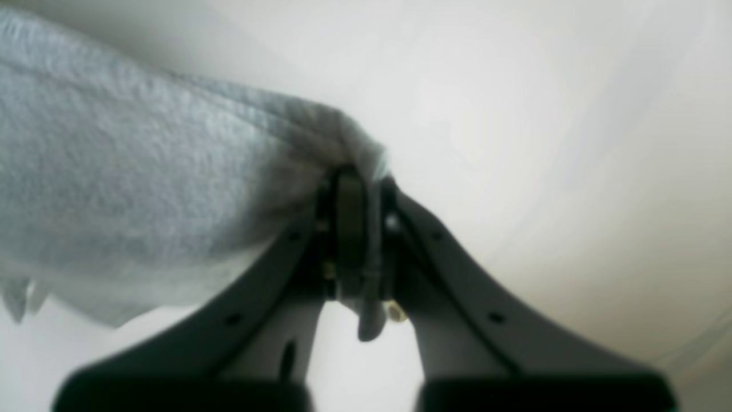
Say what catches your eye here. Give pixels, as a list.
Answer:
- shirt (143, 189)

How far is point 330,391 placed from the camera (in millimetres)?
485

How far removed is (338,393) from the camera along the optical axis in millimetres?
487
